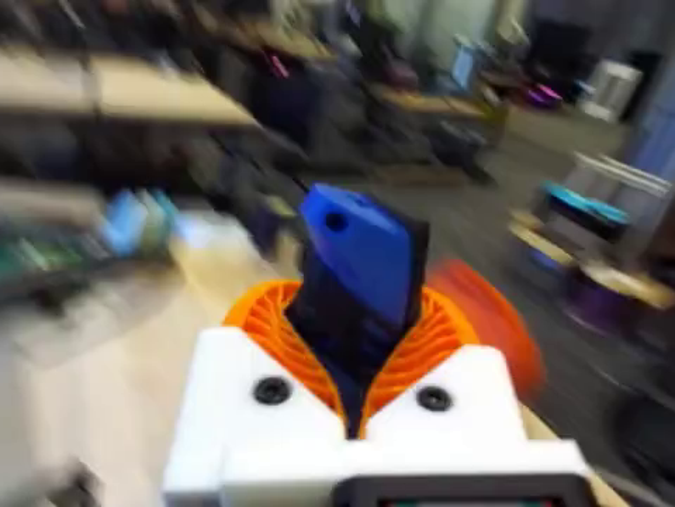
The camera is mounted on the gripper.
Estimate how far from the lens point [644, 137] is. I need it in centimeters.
362.9 centimeters.

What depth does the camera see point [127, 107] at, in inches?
81.2 inches.

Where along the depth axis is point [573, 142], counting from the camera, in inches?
236.6 inches.

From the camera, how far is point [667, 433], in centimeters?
137.0 centimeters.

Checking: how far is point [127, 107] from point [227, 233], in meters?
1.347 meters.

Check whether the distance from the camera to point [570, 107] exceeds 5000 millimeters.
Yes.

